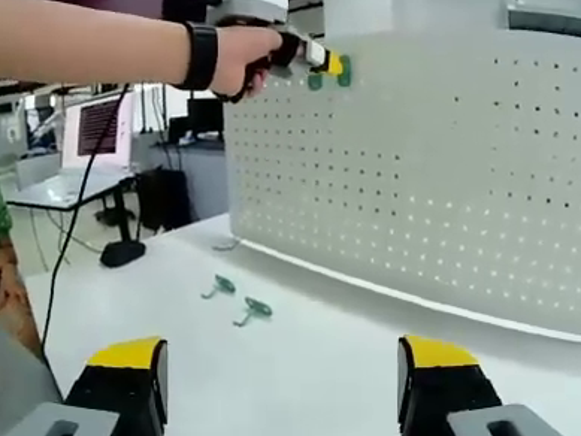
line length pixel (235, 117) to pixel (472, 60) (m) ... 0.42
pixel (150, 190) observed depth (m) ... 2.61
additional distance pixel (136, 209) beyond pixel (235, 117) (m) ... 2.70
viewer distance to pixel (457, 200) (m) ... 0.35
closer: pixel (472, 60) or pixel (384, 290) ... pixel (472, 60)
